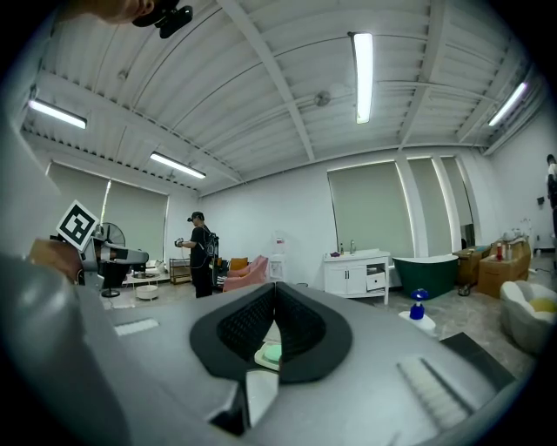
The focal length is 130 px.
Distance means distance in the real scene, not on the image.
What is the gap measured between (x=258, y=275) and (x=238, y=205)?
199.2cm

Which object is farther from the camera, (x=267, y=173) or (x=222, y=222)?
(x=222, y=222)

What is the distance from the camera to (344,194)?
7.634ft

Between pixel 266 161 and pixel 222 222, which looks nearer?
pixel 266 161

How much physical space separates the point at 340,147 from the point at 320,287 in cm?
263.7

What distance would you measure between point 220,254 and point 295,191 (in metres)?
2.47

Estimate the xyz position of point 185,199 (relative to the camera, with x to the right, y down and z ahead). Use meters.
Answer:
(-2.738, -0.626, 3.469)

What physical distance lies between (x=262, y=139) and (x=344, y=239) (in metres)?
2.26

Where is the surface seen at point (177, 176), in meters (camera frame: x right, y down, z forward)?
(-2.540, -1.127, 2.784)

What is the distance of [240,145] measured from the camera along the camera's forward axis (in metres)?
2.11

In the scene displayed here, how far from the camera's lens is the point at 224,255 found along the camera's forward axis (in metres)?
3.19

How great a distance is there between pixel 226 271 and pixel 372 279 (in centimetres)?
282.6

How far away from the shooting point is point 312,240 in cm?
239.8

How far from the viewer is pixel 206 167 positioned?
8.642ft

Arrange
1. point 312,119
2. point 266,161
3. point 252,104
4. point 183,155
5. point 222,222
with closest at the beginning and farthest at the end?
point 252,104, point 312,119, point 183,155, point 266,161, point 222,222

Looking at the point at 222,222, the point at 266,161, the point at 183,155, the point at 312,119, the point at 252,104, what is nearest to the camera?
the point at 252,104

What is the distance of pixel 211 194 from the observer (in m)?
3.73

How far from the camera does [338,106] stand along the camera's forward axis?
136.2 cm

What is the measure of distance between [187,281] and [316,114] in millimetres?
4444

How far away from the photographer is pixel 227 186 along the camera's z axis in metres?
3.29

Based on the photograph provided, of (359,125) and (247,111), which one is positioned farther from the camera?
(359,125)

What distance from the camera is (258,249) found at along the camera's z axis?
2.82m

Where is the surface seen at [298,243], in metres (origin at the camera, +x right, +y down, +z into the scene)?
(0.418, 0.436, 2.488)
